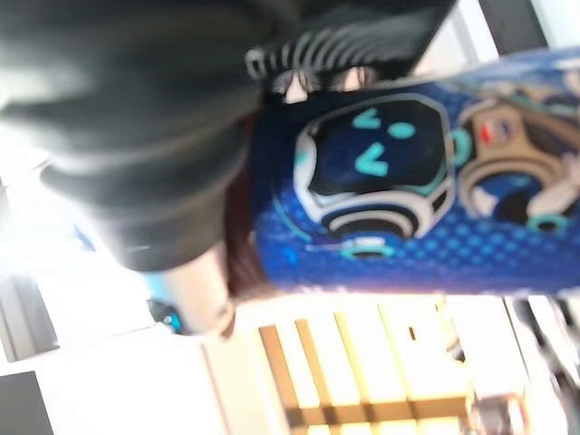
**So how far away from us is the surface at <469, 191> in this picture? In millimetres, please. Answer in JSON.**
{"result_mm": 62}

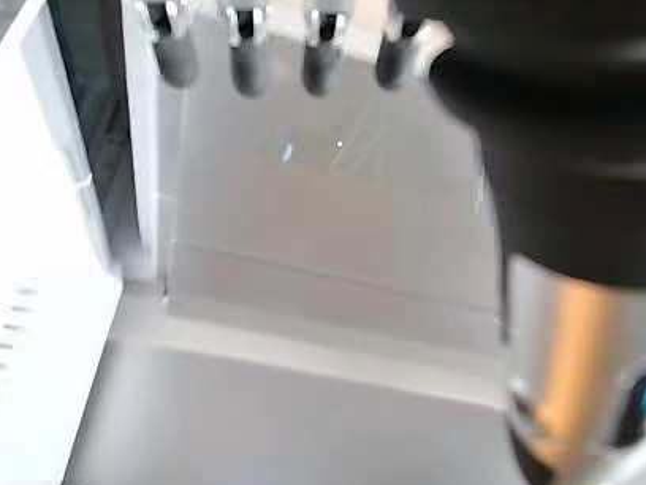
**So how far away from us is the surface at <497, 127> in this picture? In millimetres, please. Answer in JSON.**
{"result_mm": 64}

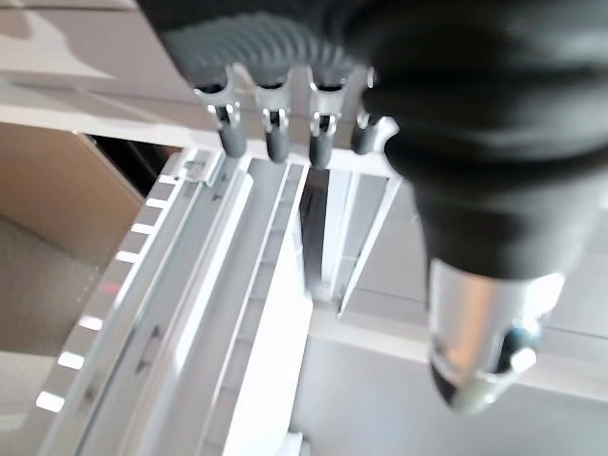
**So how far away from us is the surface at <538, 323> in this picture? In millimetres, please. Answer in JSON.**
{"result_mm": 73}

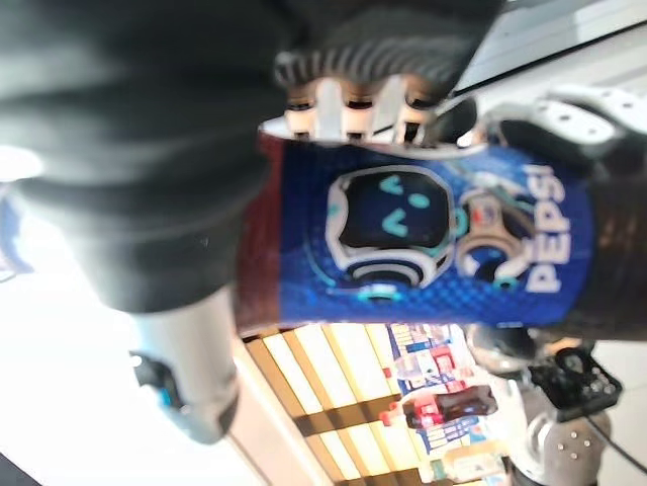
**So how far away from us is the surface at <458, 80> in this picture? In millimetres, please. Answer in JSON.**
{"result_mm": 88}

